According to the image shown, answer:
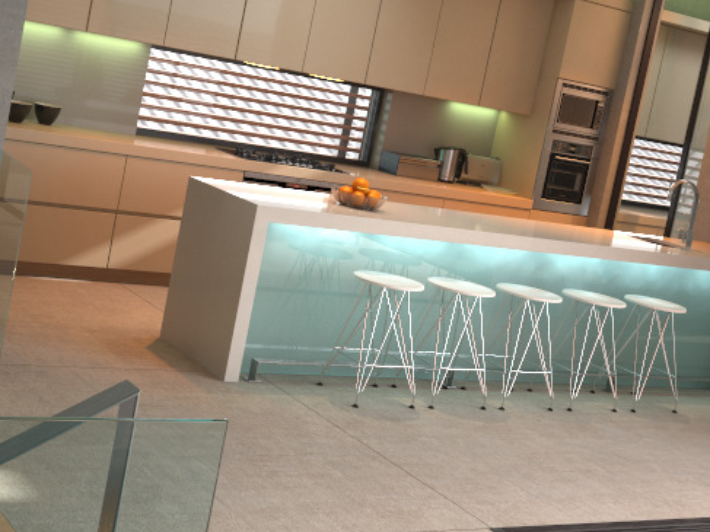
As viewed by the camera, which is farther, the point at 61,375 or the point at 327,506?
the point at 61,375

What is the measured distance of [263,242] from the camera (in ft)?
20.9

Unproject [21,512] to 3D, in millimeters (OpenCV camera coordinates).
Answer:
(-569, 418, 2233)

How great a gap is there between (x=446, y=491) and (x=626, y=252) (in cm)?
280

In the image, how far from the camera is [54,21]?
25.8 feet

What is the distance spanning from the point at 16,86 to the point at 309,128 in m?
2.29

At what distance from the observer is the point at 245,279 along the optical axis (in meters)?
6.36

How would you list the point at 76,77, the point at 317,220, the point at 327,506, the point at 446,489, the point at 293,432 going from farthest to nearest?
the point at 76,77, the point at 317,220, the point at 293,432, the point at 446,489, the point at 327,506

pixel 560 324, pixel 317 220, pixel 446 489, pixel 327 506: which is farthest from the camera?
pixel 560 324

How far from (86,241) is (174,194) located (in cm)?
64

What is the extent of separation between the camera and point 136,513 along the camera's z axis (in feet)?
7.72

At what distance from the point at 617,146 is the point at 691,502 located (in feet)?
15.2

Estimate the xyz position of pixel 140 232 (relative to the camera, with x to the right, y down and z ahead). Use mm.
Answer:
(-1368, -217, 8252)

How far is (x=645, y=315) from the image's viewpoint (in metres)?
8.16

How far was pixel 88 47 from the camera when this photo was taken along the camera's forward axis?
8412 millimetres

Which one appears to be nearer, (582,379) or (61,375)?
(61,375)

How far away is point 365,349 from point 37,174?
242 centimetres

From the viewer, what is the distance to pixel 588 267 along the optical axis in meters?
7.80

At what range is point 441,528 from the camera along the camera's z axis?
16.3ft

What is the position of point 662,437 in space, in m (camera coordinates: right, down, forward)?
(1.68, 0.94, 7.06)

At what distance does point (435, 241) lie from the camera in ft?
23.4

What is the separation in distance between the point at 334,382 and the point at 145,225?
2.06 m
